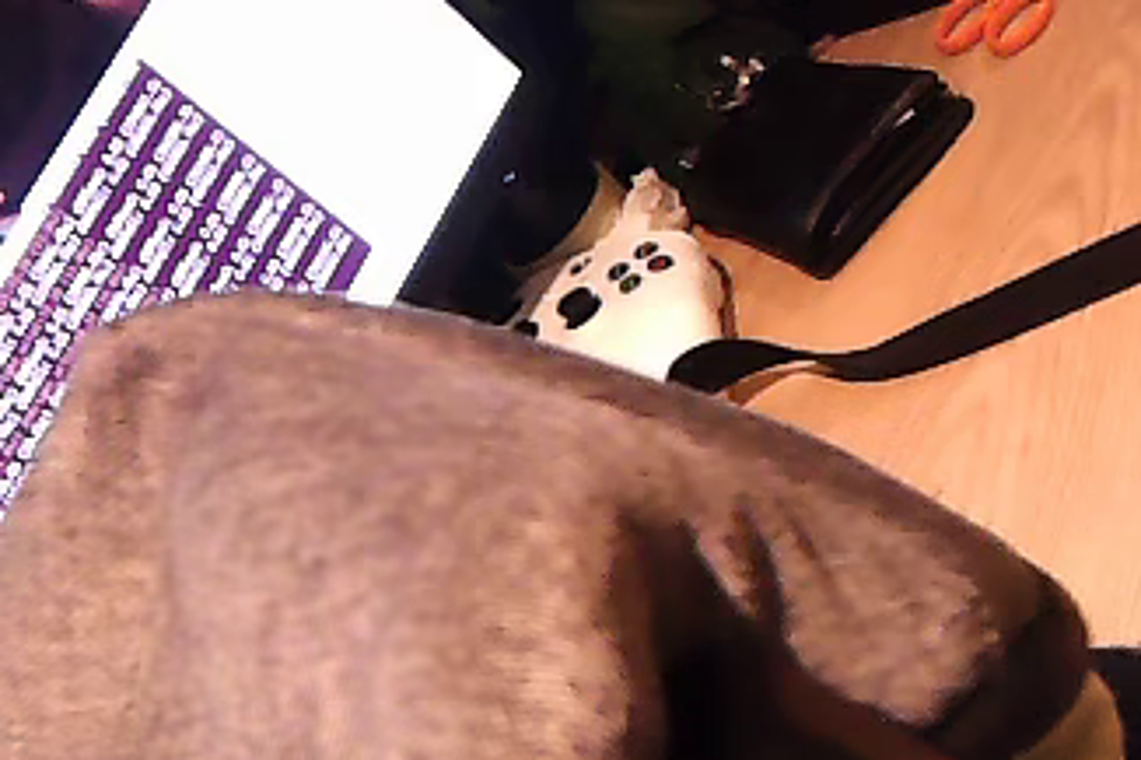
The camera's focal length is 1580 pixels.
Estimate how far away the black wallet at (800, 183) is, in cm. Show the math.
Actual size ~ 9.2 cm
Opposite edges: (767, 251), (861, 63)
Apparent size = sqrt((861 - 767)**2 + (251 - 63)**2) = 210 px
Distance from the camera = focal length * actual size / apparent size = 1580 * 9.2 / 210 = 69.2 cm
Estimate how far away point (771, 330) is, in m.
0.67
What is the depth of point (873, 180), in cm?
64.6
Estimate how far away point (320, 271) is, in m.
0.63
